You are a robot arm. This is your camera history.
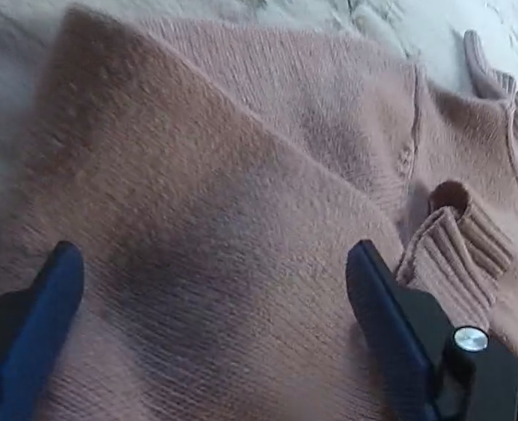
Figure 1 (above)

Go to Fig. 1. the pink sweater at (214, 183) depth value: 5.7 inches
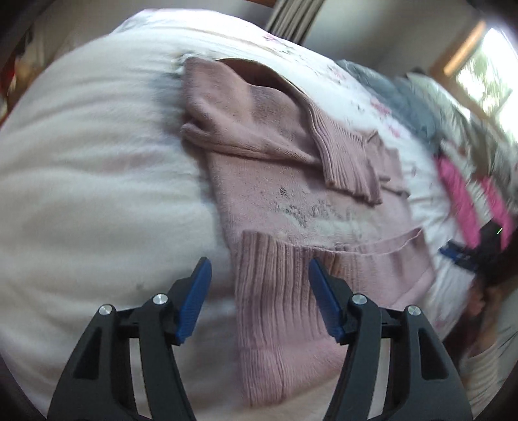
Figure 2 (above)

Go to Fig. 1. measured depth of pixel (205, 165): 5.7 inches
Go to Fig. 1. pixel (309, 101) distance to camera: 8.0 inches
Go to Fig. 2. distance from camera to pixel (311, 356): 4.8 inches
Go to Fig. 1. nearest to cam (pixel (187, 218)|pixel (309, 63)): Pixel (187, 218)
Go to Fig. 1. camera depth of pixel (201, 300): 5.2 inches
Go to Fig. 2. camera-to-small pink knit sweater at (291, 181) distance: 8.3 inches
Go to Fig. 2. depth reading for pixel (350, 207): 9.9 inches
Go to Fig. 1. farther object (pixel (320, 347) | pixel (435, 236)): Pixel (435, 236)
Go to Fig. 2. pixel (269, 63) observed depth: 15.4 inches
